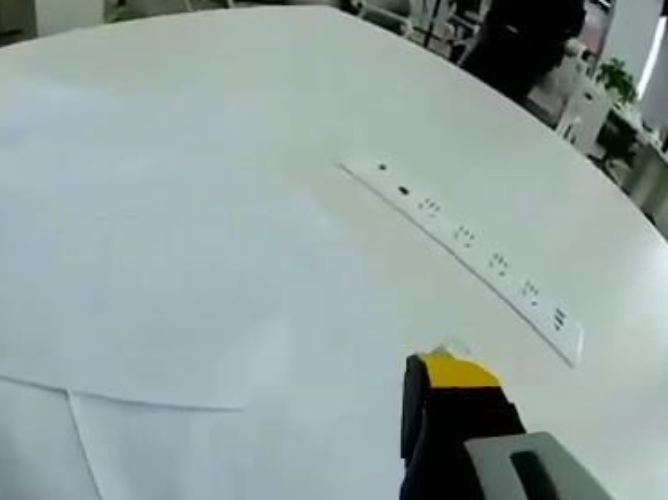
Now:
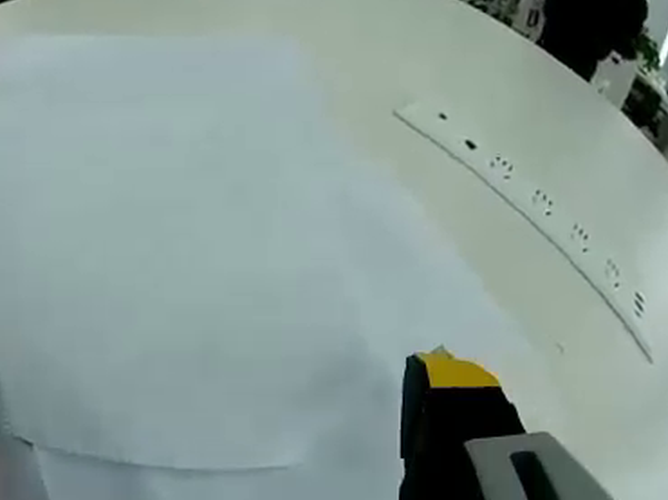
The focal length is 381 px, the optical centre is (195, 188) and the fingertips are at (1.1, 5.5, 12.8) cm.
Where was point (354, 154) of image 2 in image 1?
[302, 199]
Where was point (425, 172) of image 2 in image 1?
[358, 213]
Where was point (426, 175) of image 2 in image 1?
[359, 216]
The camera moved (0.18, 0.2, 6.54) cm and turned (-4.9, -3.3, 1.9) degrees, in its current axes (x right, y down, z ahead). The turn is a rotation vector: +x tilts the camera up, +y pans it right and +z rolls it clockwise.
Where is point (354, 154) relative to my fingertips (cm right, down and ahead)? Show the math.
Same point in image 1: (302, 199)
Lens distortion: too large to triangulate
Depth by eye ~ 20.5 cm
Right of the camera ~ 9.2 cm
Down from the camera ~ -2.0 cm
Offset = (right, down, depth) - fingertips = (9.2, -2.0, 20.5) - (1.1, 5.5, 12.8) = (8.1, -7.5, 7.7) cm
Would the fingertips close on that exact spot? no
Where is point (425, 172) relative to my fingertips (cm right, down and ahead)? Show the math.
Same point in image 1: (358, 213)
Lens distortion: too large to triangulate
Depth by eye ~ 19.7 cm
Right of the camera ~ 13.7 cm
Down from the camera ~ -1.0 cm
Offset = (right, down, depth) - fingertips = (13.7, -1.0, 19.7) - (1.1, 5.5, 12.8) = (12.6, -6.5, 6.9) cm
Would the fingertips close on that exact spot? no
